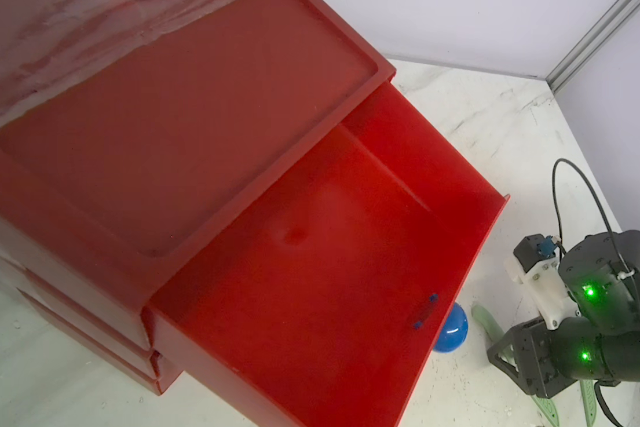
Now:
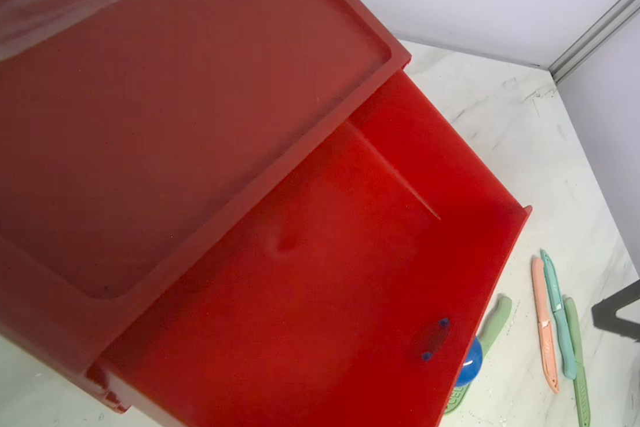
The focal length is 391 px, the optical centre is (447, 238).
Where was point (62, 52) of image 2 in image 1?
[117, 78]
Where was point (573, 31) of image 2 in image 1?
[566, 41]
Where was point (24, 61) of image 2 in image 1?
[91, 86]
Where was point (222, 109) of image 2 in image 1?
[237, 117]
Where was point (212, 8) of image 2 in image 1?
[228, 39]
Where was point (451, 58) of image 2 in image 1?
[449, 74]
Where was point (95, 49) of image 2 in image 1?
[141, 75]
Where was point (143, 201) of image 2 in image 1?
[179, 187]
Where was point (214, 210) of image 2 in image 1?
[232, 194]
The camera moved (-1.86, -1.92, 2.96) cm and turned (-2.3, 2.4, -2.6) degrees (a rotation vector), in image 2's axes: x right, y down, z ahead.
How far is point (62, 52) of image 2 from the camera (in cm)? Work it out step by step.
Match in image 1: (117, 78)
Lens distortion: small, but non-square pixels can throw off triangulation
Estimated depth ≈ 11.8 cm
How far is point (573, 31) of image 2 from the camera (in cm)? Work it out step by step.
Match in image 1: (566, 41)
Lens distortion: small, but non-square pixels can throw off triangulation
Estimated depth ≈ 76.3 cm
